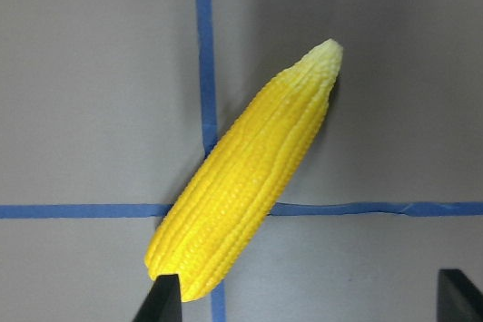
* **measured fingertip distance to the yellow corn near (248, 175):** 4 inches
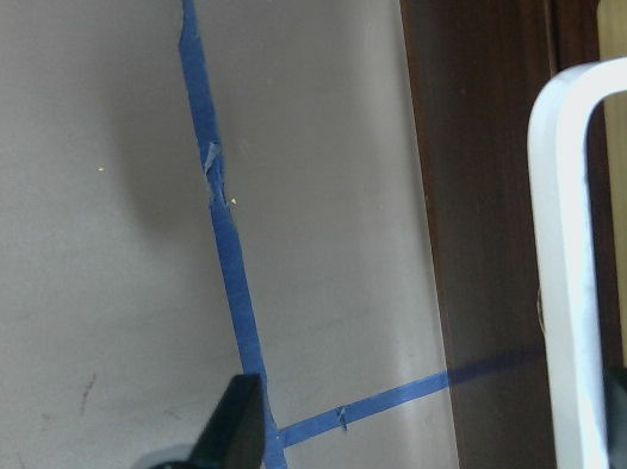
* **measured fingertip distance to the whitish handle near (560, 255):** 2 inches
